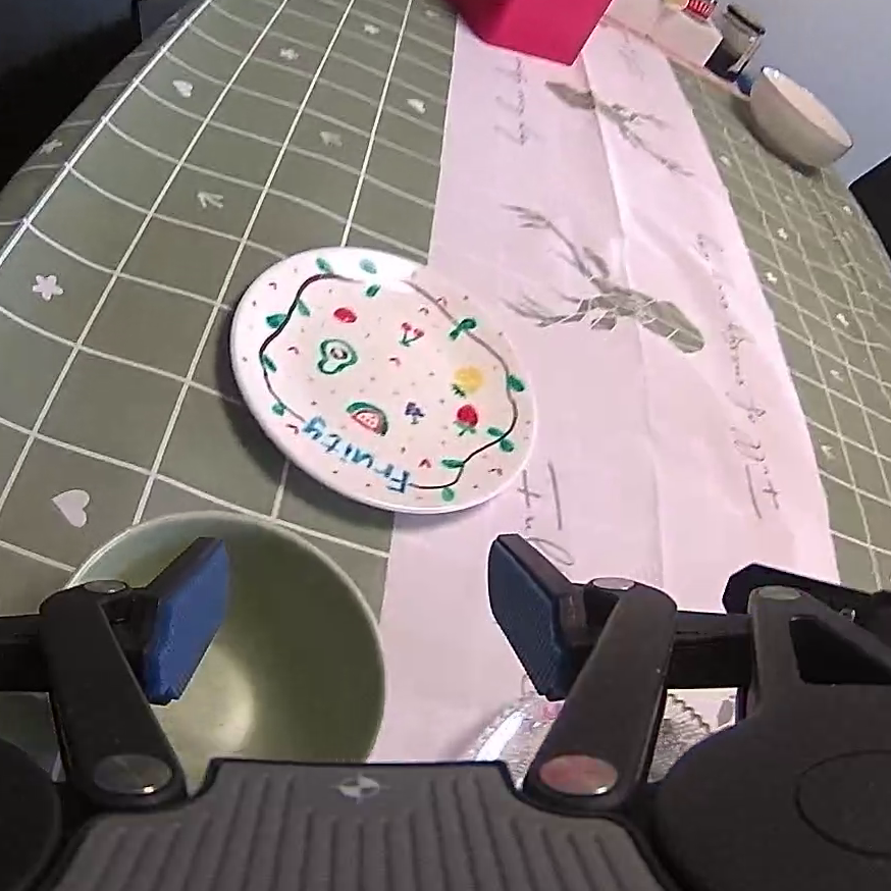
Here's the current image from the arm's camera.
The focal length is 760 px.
Suppose the image is cut in two down the middle and only the right piece is saved. Is the part of the cream bowl at 798,120 in the saved piece? yes
Would the pale green bowl at 273,645 be left of centre in a horizontally flipped copy of this image? no
